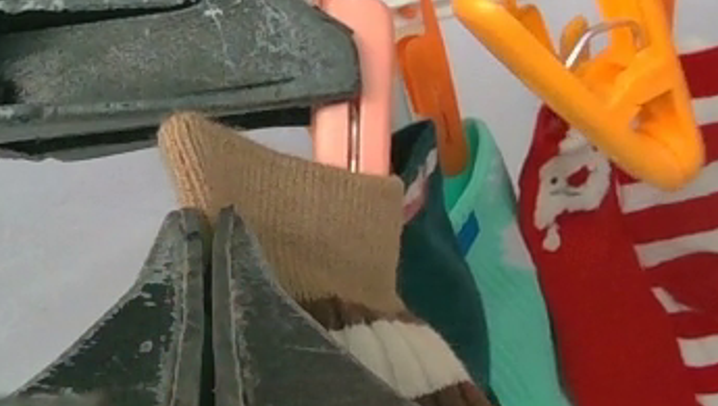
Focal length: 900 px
please estimate depth for the spot at (313,7)
(Unit: inches) Round it.
About 7 inches
Which is nearer to us in this shot, the spot at (67,240) or the spot at (136,332)?
The spot at (136,332)
Distance of the spot at (633,357) from the lens (inches)? Round it.
About 18 inches
Which one is deeper in the image, the spot at (227,263) or the spot at (194,13)?
The spot at (194,13)
Kindly provide the distance between the spot at (633,357) and the spot at (313,7). (Unit: inches) Round it.
About 13 inches
How far is the spot at (681,140) from me, looking through this camera (inches)? Round it.
About 7 inches
